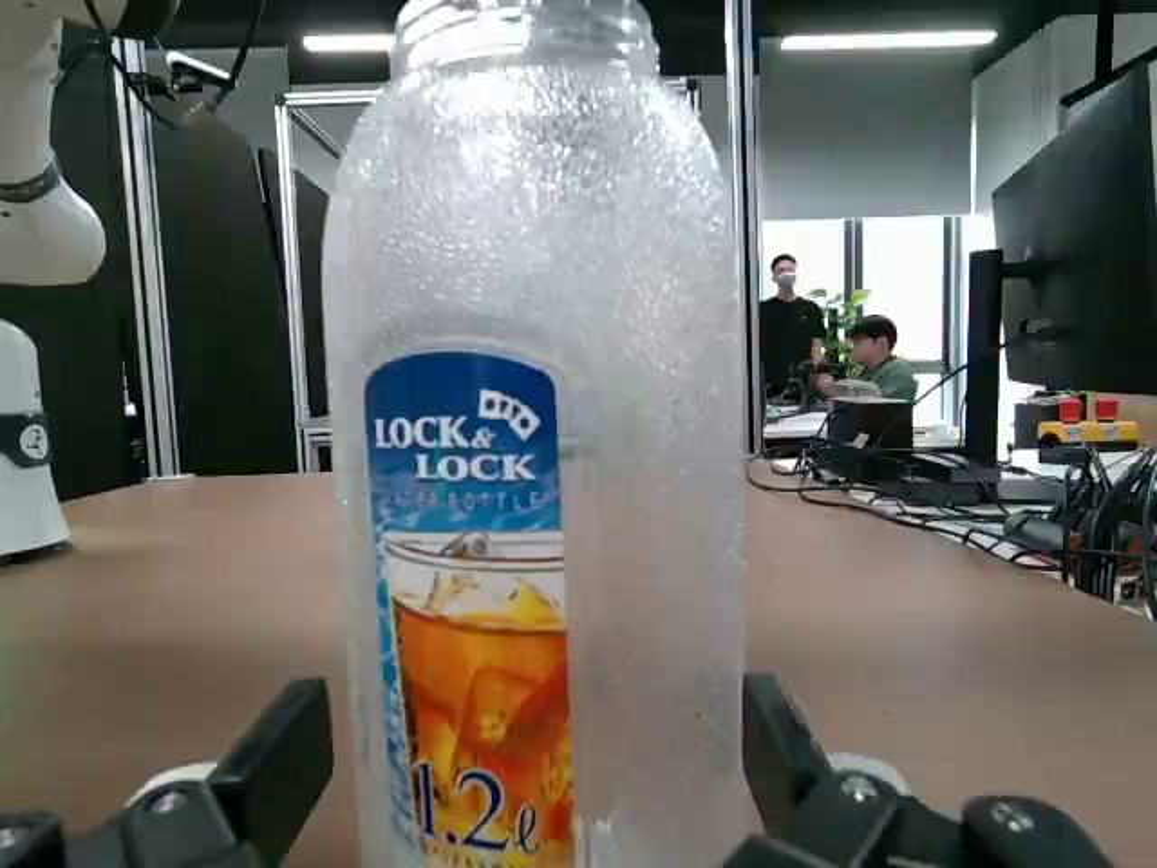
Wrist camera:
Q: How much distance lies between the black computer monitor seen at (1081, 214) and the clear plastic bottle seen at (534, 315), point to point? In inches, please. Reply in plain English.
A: Around 35.7 in, point to point.
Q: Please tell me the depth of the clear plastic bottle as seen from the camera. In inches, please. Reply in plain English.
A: About 4.6 in from the camera.
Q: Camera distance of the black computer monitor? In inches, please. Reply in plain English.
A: The depth is 30.8 in.
